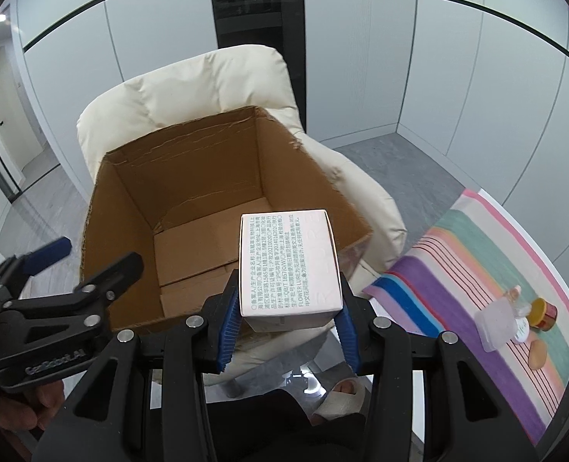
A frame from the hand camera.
(1) What's the distance to the striped cloth near 476,266 from the camera position? Roughly is fine. Answer in a sentence.
Solution: The depth is 336 millimetres.
(2) Guess how far the carton near 289,266 is from the lens. Roughly is fine. Tell me briefly.
Solution: 100 millimetres.
(3) What's the camera depth reading for the point at 112,247? Roughly is fine. Tell me briefly.
Solution: 252 millimetres.
(4) Report the depth value at the point at 335,113. Roughly is fine. Tell me briefly.
Solution: Close to 1128 millimetres.
(5) Find the distance between the point at 287,12 and the camera. Roughly is fine. Tell me briefly.
Solution: Maybe 629 millimetres.
